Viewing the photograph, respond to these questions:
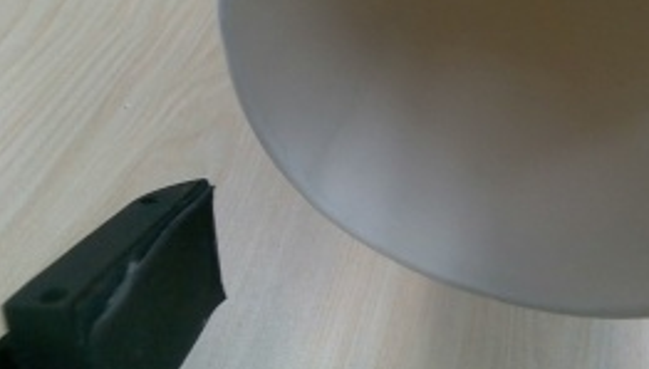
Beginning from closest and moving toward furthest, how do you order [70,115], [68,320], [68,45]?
[68,320] → [70,115] → [68,45]

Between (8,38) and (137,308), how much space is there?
0.865 ft

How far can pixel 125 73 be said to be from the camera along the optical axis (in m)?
0.277

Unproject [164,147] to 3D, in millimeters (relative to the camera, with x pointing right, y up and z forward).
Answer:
(-70, 17, 253)

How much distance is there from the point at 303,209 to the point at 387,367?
2.95 inches

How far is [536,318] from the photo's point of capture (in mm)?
210

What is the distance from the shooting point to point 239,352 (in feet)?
0.673

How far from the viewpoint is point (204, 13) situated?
0.988 ft

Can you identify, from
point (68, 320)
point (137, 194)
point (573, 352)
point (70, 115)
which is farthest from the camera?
point (70, 115)

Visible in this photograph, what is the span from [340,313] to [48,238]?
11.9 cm

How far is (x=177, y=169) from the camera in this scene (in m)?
0.247

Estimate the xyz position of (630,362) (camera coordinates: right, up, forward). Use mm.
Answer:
(122, -71, 200)

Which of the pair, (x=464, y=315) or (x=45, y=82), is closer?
(x=464, y=315)

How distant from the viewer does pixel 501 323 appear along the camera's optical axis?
210mm

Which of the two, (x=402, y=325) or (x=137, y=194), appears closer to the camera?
(x=402, y=325)

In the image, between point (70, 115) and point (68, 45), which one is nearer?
point (70, 115)

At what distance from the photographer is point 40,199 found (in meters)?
0.239

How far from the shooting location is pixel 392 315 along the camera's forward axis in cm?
21.2

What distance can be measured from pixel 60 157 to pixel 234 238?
0.283 ft

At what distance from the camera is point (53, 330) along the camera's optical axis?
67mm

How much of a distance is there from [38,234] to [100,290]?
18.2cm

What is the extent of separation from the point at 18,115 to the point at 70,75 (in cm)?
2.9

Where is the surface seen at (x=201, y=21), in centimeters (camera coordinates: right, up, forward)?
(-6.4, 8.8, 29.8)
